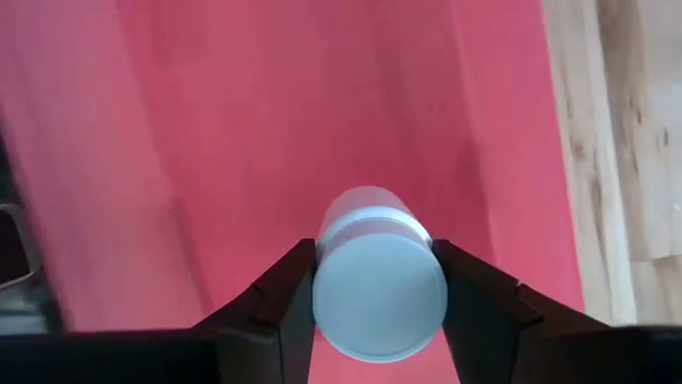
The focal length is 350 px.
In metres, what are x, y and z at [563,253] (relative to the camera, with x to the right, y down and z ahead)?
(0.111, 0.031, 0.174)

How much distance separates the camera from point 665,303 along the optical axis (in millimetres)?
171

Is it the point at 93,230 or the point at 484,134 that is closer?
the point at 484,134

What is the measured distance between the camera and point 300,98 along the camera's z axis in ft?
0.596

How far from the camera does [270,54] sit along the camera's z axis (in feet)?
0.592

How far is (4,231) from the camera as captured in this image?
193mm

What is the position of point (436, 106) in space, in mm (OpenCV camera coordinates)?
(47, -42, 173)

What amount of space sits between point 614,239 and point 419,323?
0.138m

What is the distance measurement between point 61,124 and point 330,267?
20.2 cm

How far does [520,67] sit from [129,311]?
254 mm

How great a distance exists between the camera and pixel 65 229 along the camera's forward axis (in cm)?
21.1

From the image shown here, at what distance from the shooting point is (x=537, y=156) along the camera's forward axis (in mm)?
169

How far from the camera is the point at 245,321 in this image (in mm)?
61

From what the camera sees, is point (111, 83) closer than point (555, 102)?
No

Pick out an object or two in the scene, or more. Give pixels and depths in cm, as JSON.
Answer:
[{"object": "sixth bottle", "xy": [375, 273], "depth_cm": 8.9}, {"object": "red floor", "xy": [265, 117], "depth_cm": 18.5}]

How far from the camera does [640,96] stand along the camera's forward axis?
159 mm

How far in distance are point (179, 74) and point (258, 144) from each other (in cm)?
5.7

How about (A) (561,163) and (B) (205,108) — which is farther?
(B) (205,108)
